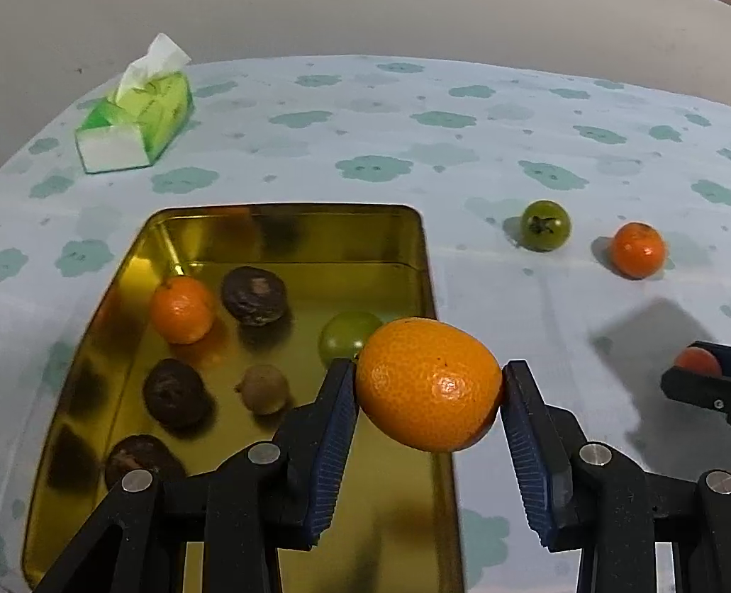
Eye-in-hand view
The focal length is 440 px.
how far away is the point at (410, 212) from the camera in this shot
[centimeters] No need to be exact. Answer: 25 cm
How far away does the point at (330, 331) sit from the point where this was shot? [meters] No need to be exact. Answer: 0.22 m
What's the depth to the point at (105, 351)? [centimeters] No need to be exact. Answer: 21 cm
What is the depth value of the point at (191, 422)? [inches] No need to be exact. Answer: 8 in
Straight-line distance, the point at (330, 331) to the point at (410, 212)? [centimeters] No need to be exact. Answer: 9 cm
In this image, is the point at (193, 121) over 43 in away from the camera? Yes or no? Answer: no
